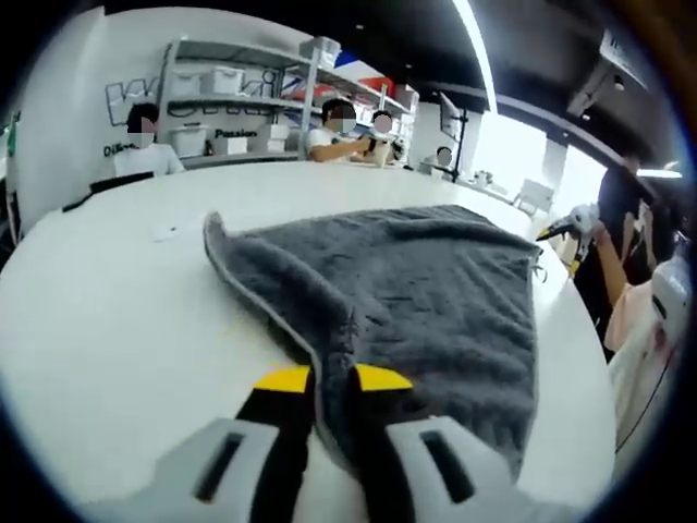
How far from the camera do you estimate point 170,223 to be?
0.890 ft

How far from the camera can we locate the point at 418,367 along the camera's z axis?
12.8cm

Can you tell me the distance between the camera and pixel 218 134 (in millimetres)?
2217

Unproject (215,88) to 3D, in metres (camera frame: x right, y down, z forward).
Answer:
(-1.087, -1.483, 1.321)

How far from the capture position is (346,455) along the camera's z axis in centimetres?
7.5

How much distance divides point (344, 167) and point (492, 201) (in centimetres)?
92.8

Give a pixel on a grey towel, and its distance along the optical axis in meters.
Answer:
[436,283], 0.220 meters

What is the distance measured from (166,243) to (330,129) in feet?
5.142

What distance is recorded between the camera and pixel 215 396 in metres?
0.096

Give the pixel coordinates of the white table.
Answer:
(120, 316)

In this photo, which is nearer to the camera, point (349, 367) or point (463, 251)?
point (349, 367)

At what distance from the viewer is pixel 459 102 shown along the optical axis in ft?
13.707

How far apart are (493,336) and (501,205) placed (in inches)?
51.98

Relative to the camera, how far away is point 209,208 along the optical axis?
1.120ft

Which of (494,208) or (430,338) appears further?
(494,208)

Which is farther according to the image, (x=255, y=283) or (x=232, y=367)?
(x=255, y=283)

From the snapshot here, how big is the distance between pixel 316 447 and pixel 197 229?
0.293m

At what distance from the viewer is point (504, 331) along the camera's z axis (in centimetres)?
15.9

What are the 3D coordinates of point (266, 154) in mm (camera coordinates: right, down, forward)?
(-772, -1098, 2081)
